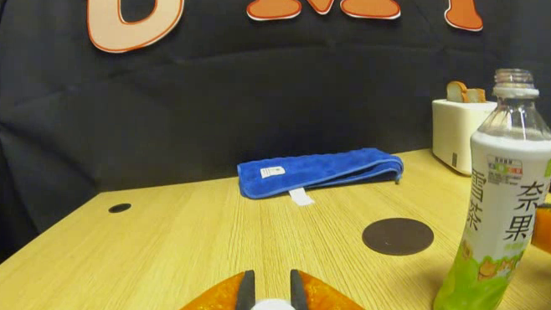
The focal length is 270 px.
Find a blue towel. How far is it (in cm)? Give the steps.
Location: (270, 176)
Edges: (240, 181), (400, 160)
Size in pixels = √((400 - 240)² + (181 - 160)²) = 161 px
Physical size ≈ 36.0 cm
Distance from the camera = focal length × physical size / size in pixels = 270 × 36.0 / 161 = 60.4 cm
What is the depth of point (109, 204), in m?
0.581
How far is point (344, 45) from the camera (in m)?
0.558
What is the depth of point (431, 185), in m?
0.462
